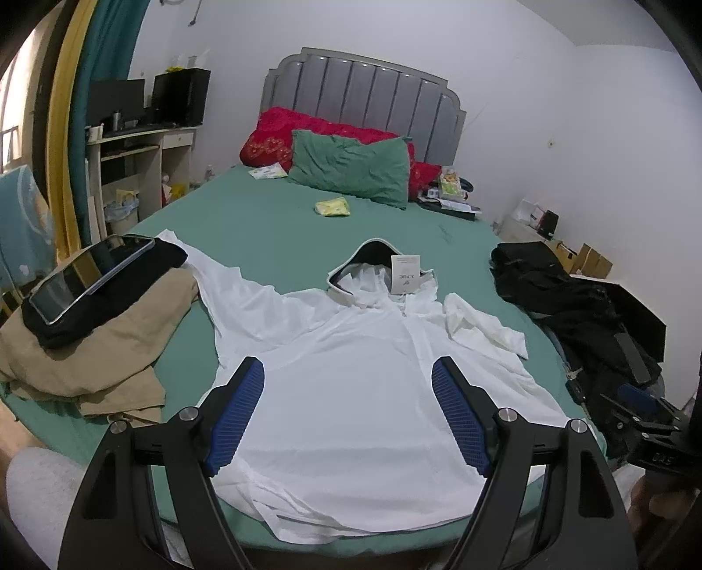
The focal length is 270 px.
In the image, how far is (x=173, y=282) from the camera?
0.383 m

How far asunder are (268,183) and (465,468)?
4.222 feet

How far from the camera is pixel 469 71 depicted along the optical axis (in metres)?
1.384

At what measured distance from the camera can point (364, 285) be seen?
1.839ft

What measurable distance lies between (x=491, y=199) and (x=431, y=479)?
2279mm

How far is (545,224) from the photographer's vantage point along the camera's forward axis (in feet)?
5.894

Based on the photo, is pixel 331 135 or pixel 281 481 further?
pixel 331 135

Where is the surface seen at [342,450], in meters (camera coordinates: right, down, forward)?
(-0.007, 0.187, 0.269)

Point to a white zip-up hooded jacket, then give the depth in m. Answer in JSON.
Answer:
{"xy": [351, 373], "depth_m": 0.371}

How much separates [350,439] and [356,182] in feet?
3.721

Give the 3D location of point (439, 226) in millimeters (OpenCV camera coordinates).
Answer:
(392, -258, 1109)

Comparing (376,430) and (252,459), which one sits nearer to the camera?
(252,459)

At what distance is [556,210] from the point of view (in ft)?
6.549

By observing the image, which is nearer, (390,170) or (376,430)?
(376,430)

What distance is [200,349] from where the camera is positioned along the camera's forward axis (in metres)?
0.345

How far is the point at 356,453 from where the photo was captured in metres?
0.268

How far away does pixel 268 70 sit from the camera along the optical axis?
1375 mm

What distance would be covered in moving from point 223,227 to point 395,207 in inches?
31.72

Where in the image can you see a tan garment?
(88, 351)

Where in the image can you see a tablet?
(88, 276)
